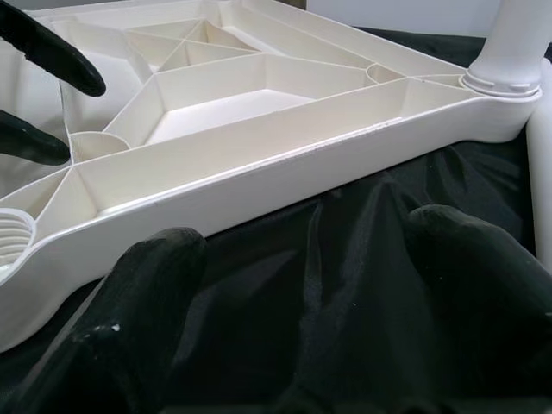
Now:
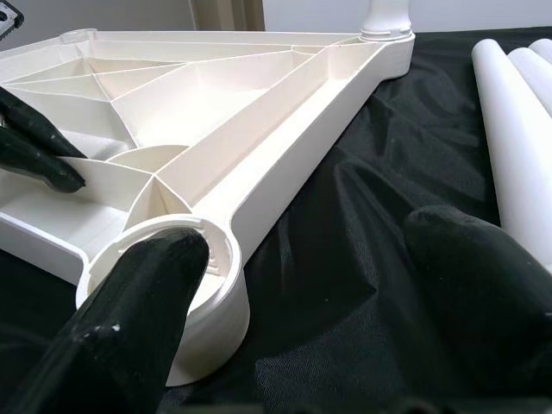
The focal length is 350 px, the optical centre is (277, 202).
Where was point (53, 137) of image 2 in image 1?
moved
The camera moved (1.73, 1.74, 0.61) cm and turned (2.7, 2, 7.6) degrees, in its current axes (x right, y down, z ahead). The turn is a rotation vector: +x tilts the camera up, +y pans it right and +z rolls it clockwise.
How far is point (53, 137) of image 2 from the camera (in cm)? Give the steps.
In image 1: it moved, so can't triangulate
Depth ≈ 17.9 cm
